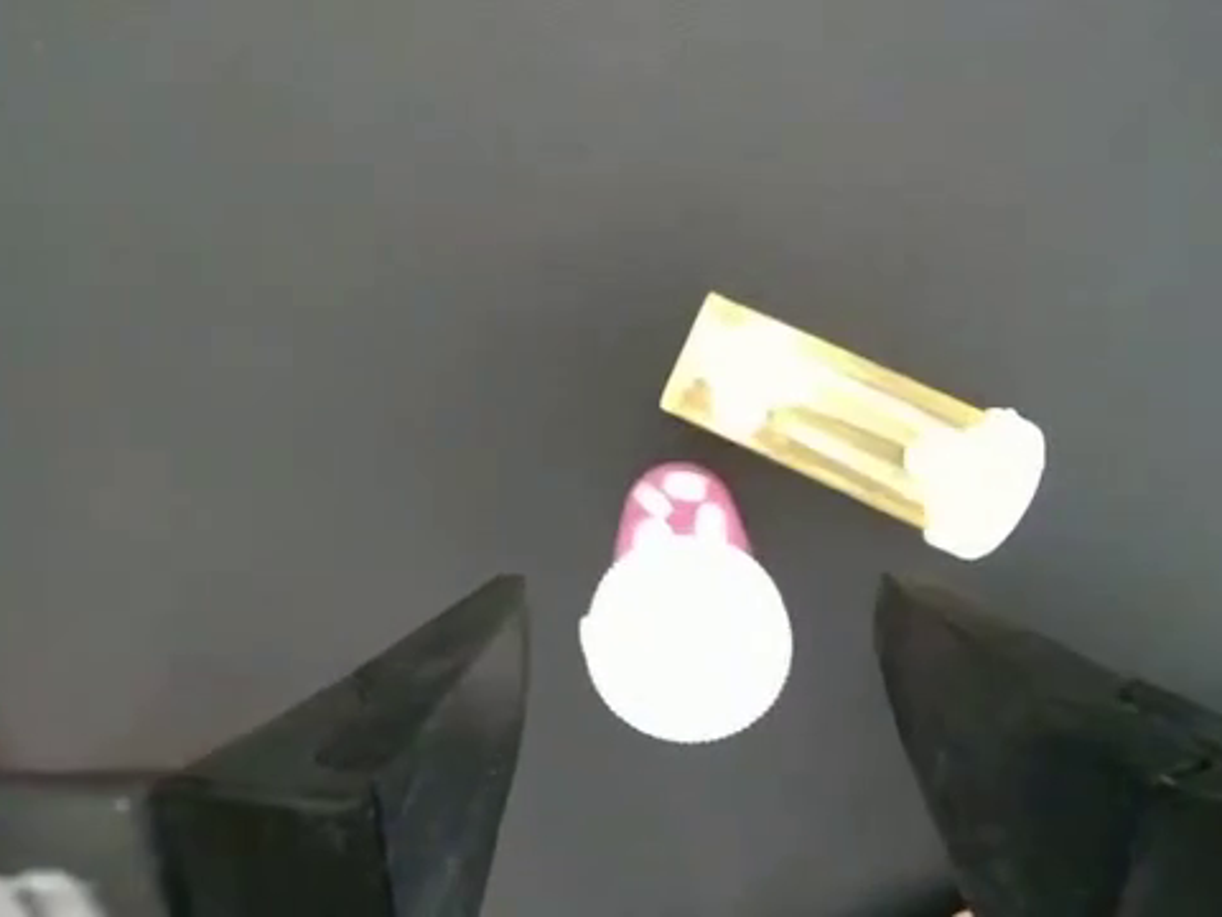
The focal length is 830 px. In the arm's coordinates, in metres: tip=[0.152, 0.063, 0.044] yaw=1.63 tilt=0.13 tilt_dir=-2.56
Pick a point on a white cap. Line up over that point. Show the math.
White cap: pixel (683, 627)
Where the gripper would land: (701, 600)
Error right in the picture ≈ -0.002 m
Error up in the picture ≈ -0.004 m
Picture right, in the arm's axes = (cos(yaw), sin(yaw)) = (cos(1.63), sin(1.63)) = (-0.059, 0.998)
Picture up, in the arm's axes = (-sin(yaw), cos(yaw)) = (-0.998, -0.059)
Move = error right * picture right + error up * picture up = -0.002 * (-0.059, 0.998) + (-0.004) * (-0.998, -0.059) = (0.004, -0.002) m
Target = tip + move = (0.152, 0.063) + (0.004, -0.002) = (0.156, 0.061) m
Distance to move = sqrt(0.004^2 + (-0.002)^2) = 0.004 m
Lined up before moving (within 0.02 m)? 0.004 < 0.02, so yes
